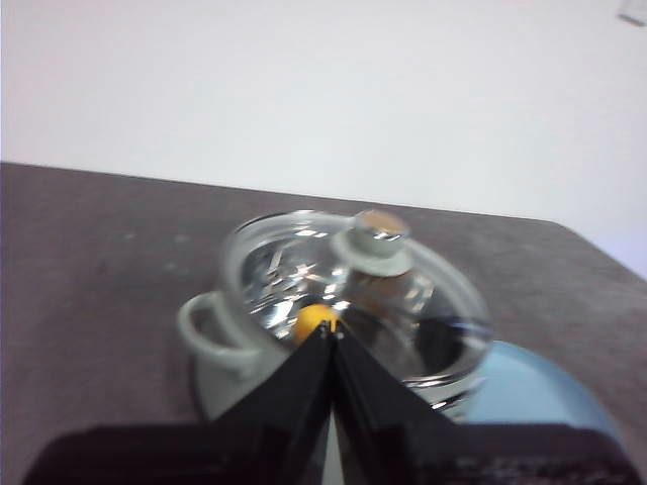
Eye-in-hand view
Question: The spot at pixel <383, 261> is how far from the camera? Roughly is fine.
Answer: 35 cm

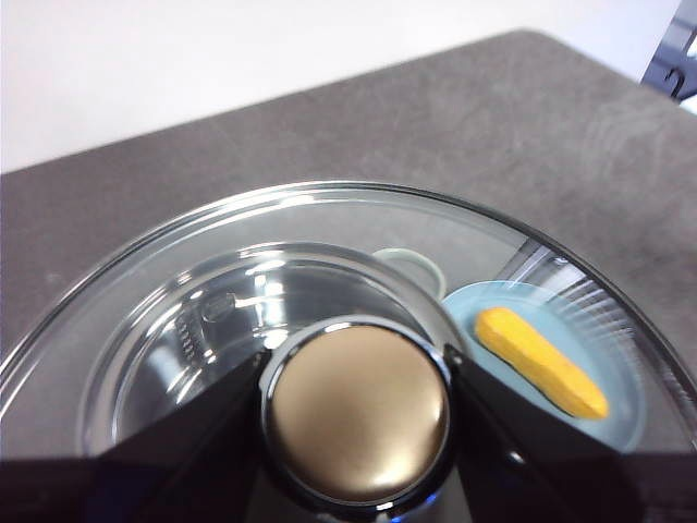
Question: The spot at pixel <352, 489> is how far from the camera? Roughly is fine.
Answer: 9 cm

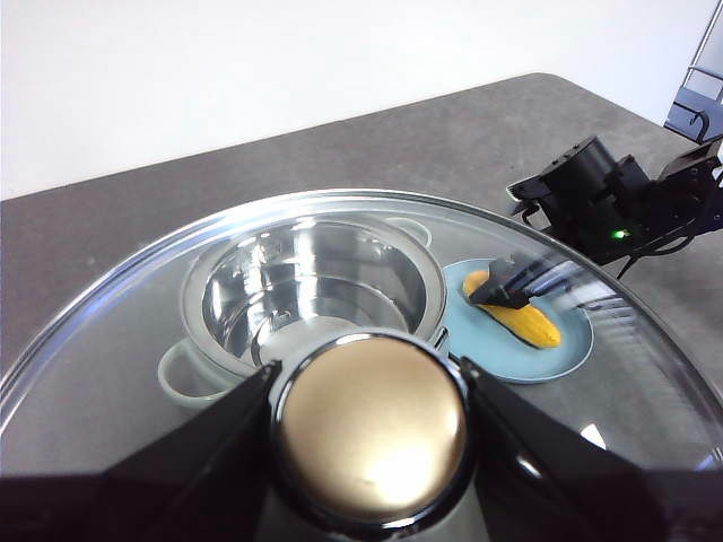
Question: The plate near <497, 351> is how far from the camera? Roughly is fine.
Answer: 58 cm

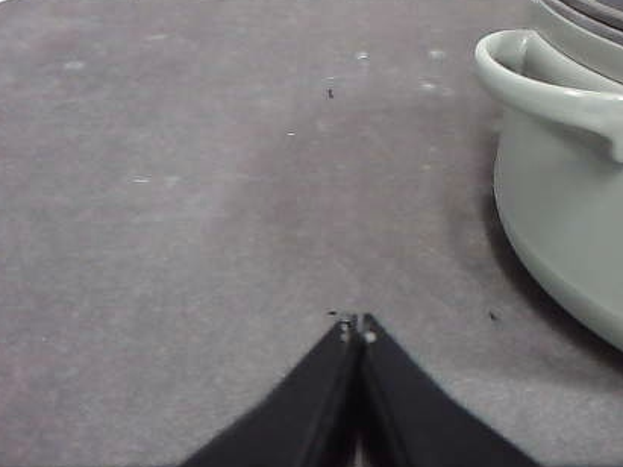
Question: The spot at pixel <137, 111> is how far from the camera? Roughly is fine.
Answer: 50 cm

